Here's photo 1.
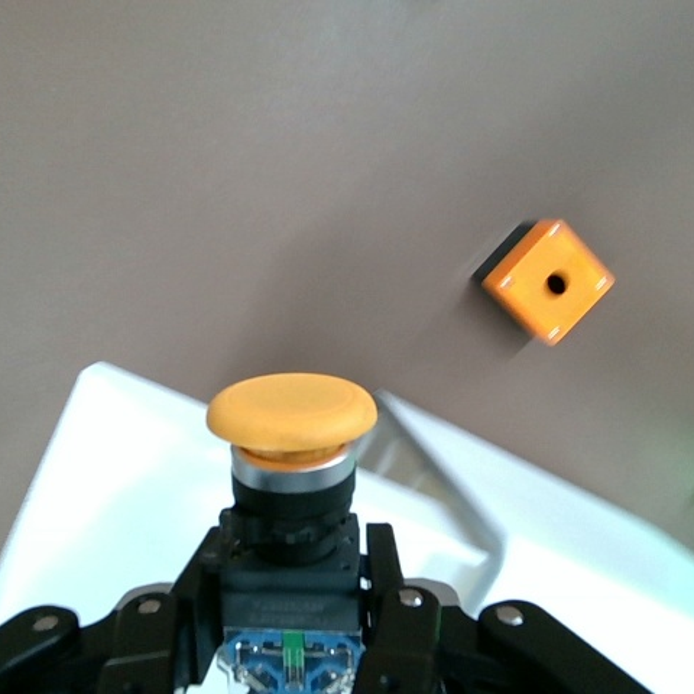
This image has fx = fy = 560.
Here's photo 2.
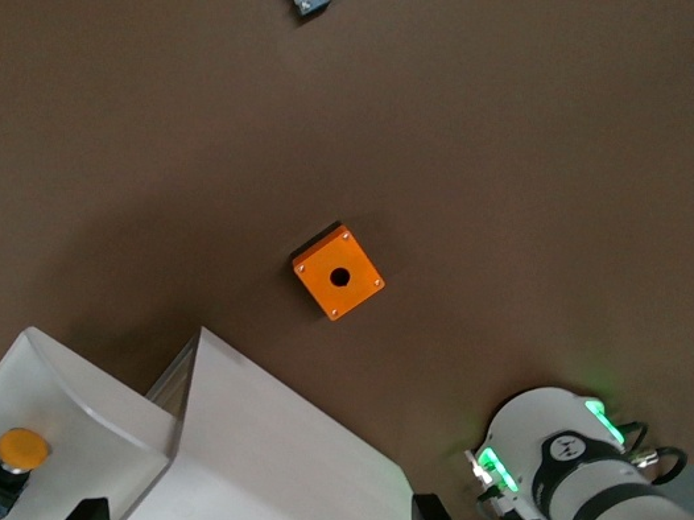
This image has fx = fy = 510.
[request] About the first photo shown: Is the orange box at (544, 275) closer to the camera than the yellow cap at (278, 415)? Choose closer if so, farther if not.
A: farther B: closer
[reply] A
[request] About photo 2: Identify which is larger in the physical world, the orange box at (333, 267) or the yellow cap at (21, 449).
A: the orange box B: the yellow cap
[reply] A
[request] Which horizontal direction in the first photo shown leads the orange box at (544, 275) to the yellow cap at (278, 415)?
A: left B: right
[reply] A
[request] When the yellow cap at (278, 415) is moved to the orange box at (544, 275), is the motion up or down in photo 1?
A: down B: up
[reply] B
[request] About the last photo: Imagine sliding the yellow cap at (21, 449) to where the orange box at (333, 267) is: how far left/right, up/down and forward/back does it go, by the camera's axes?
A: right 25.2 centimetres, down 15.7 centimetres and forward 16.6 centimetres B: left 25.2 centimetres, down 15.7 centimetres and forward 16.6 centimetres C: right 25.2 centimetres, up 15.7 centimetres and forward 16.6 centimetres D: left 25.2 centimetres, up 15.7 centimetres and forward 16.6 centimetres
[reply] C
